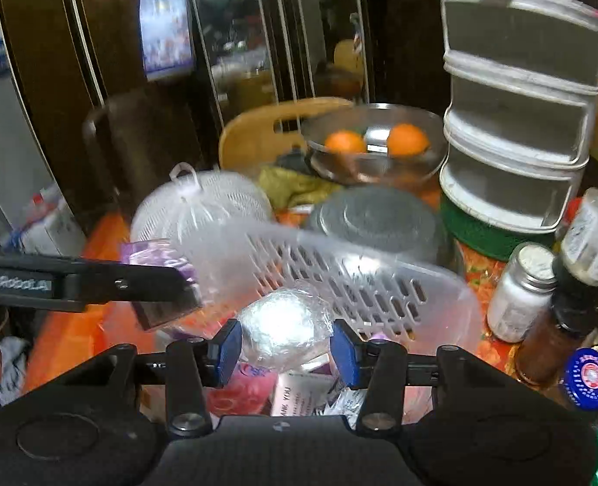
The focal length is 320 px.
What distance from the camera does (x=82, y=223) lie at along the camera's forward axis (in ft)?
3.630

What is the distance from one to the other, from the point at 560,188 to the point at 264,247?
378 millimetres

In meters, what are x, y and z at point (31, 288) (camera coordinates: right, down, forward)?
(-0.097, 0.016, 0.087)

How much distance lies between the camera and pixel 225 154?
0.747m

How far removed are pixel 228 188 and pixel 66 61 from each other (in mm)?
889

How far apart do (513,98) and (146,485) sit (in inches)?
17.02

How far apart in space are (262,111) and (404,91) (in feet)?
1.893

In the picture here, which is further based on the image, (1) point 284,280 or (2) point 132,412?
(1) point 284,280

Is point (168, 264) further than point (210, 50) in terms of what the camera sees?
No

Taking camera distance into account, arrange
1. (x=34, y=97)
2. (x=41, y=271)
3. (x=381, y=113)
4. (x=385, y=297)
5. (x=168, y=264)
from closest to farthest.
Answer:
(x=41, y=271), (x=168, y=264), (x=385, y=297), (x=381, y=113), (x=34, y=97)

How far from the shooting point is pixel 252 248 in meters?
0.346

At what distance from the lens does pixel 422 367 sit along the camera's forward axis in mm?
83

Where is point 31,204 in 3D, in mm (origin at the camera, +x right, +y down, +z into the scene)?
(-1172, -178, 1054)

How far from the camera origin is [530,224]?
357 millimetres

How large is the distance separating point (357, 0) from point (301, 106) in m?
0.485

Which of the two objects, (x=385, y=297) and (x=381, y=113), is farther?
(x=381, y=113)

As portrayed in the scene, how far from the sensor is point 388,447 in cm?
4.9

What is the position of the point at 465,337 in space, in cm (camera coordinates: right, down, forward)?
(11.7, 6.5, 19.8)

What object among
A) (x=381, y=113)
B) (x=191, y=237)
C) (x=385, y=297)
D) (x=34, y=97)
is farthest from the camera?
(x=34, y=97)

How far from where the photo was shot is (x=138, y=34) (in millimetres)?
747

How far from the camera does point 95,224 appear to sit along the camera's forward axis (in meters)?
1.117

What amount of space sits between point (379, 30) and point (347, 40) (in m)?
0.746

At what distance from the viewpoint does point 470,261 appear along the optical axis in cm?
41.7
